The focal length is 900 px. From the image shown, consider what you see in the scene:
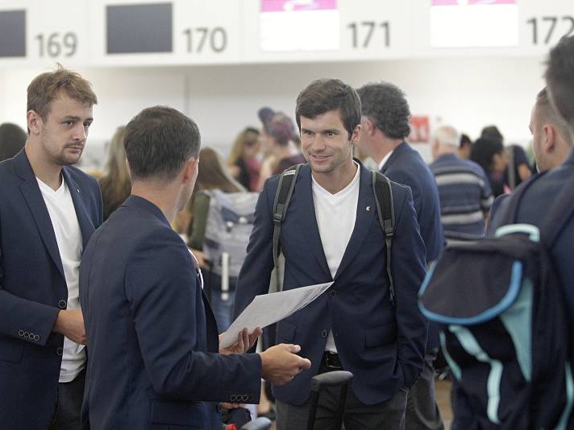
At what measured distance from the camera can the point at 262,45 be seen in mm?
7071

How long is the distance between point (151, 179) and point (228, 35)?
5.15m

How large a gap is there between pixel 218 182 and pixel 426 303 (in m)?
3.51

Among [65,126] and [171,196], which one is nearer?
[171,196]

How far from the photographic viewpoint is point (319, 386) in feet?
7.45

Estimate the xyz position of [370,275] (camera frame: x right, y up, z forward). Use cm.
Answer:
(27, -20, 293)

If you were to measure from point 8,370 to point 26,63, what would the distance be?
5.25 metres

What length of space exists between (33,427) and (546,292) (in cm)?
177

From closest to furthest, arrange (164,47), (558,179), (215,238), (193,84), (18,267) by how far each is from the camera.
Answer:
(558,179) → (18,267) → (215,238) → (164,47) → (193,84)

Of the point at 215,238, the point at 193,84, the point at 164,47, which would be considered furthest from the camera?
the point at 193,84

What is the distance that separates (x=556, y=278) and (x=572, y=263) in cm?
4

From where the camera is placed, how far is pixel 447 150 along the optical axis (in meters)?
5.90

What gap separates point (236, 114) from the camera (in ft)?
28.6

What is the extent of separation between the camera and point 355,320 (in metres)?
2.90

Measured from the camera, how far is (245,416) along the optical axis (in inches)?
98.0

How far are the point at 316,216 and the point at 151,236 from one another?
1.02 metres

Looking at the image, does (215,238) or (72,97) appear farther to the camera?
(215,238)

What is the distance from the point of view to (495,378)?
5.42 feet

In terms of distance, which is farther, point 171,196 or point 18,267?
point 18,267

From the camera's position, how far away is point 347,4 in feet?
22.5

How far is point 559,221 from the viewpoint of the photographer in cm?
164

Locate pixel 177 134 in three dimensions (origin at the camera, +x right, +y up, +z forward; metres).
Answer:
(-0.26, 0.19, 2.16)

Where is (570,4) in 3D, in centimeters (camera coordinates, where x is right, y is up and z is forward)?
(209, 155, 666)
